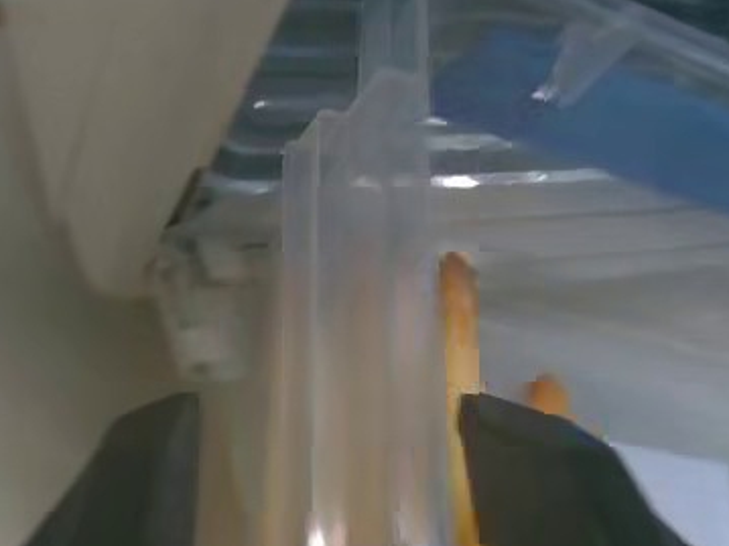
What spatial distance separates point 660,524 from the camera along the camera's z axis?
7.1 cm

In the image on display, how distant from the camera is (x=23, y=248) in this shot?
6.58 inches

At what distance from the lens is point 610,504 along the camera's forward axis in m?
0.07

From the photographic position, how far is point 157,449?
0.08m

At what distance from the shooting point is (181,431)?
82mm

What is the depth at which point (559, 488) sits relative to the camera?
75 millimetres

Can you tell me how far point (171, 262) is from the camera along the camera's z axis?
169mm

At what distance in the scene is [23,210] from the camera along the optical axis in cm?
17.2
